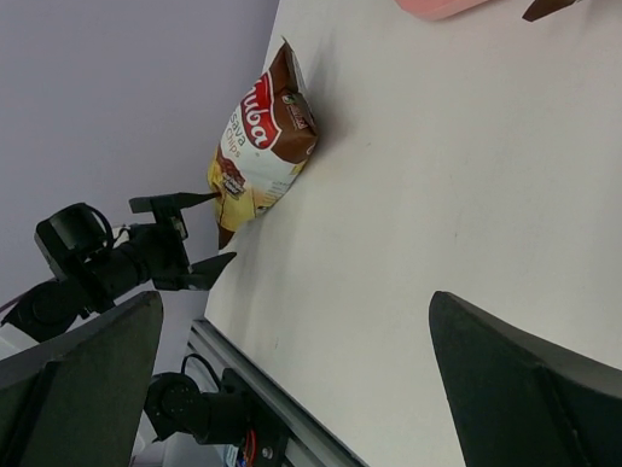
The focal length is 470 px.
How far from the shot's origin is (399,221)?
0.447 metres

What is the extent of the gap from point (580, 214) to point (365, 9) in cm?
39.9

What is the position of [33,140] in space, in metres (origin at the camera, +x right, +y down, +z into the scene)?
(-0.434, -0.146, 0.724)

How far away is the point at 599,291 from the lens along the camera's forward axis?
0.282 m

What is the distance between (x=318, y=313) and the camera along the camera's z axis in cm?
53.2

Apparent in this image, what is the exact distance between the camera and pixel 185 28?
0.813 m

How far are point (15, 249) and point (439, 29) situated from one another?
0.688 meters

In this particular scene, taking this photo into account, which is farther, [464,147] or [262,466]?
[262,466]

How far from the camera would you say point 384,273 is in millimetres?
450

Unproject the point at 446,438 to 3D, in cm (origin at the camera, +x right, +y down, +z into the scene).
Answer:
(10.1, 15.3, 35.2)

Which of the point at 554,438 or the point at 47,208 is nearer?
the point at 554,438

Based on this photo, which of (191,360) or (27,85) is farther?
(191,360)

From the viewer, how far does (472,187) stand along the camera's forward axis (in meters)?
0.379

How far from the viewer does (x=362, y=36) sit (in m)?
0.571

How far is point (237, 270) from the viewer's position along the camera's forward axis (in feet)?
2.472

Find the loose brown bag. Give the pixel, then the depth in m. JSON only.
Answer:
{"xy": [265, 136], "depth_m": 0.575}

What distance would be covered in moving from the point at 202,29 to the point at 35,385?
854mm

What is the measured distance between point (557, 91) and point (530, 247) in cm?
11.2
